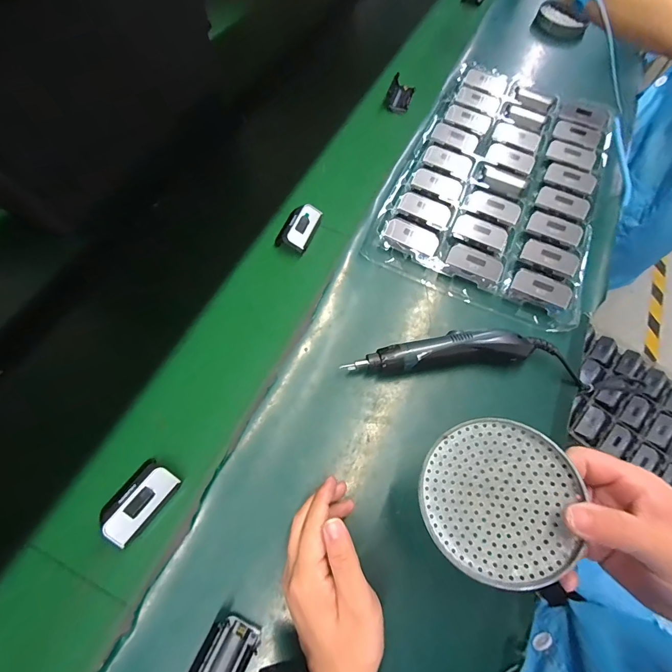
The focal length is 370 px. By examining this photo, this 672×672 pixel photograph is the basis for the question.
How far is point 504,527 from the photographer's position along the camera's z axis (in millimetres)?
267

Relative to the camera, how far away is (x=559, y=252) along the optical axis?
511mm

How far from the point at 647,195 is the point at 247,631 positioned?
3.298ft

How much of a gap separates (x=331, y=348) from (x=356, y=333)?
0.136ft

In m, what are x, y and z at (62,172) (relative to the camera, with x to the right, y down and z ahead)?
(-0.365, -0.219, 0.491)

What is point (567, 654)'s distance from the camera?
0.320 metres

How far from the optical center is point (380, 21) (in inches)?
43.38

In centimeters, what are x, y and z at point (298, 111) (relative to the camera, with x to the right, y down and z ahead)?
(-11.6, -69.6, 113.9)

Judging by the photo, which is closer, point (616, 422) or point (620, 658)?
point (620, 658)

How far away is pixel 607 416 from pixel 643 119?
2.009 ft

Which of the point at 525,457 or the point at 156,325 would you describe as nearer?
the point at 525,457

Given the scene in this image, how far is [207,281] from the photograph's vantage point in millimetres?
641

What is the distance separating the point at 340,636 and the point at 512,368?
34.3cm

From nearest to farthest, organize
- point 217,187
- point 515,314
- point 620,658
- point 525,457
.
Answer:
point 525,457, point 620,658, point 515,314, point 217,187

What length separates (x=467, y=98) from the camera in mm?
673

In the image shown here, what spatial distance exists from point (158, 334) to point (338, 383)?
33.9 centimetres

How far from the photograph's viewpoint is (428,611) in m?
0.355

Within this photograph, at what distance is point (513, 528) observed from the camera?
0.265 metres

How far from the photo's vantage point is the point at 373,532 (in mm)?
381

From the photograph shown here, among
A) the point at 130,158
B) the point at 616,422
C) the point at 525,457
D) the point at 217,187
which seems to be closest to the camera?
the point at 525,457

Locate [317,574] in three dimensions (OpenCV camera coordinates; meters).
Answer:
(-0.015, 0.188, 0.291)

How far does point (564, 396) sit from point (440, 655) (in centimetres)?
30.6

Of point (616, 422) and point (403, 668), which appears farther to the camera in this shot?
point (616, 422)
